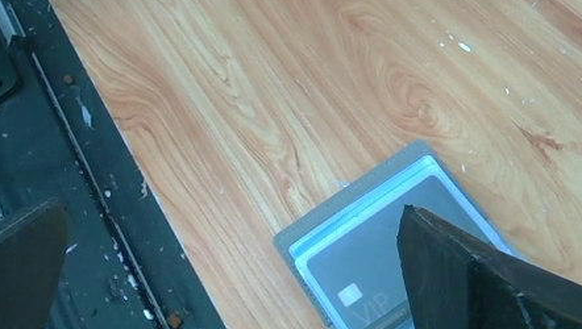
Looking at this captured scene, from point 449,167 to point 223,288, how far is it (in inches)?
5.77

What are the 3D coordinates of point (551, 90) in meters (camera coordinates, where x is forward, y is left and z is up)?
(0.330, -0.147, 0.043)

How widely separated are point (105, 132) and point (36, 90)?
2.91 inches

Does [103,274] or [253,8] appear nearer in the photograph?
[103,274]

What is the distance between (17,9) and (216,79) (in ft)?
0.67

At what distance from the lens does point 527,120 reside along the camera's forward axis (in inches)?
12.85

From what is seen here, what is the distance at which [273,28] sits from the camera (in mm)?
386

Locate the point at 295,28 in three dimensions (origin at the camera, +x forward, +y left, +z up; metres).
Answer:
(0.382, -0.003, 0.093)

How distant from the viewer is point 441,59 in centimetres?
35.0

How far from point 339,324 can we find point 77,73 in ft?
0.88

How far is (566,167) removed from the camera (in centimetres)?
31.2

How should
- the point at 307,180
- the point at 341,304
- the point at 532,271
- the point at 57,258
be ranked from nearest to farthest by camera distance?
the point at 532,271 → the point at 57,258 → the point at 341,304 → the point at 307,180

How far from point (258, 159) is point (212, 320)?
0.327ft

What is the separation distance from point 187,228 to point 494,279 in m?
0.27

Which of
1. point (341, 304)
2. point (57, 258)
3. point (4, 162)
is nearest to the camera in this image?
point (57, 258)

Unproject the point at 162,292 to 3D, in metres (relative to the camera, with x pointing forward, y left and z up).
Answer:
(0.339, 0.078, -0.077)

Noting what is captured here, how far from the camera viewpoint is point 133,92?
391 millimetres

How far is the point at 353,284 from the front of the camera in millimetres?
301

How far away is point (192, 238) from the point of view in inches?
13.48

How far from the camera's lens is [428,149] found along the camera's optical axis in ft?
1.06

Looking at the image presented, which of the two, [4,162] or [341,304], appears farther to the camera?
[4,162]

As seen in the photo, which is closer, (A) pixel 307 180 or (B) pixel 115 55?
(A) pixel 307 180

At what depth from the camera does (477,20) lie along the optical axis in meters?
0.35
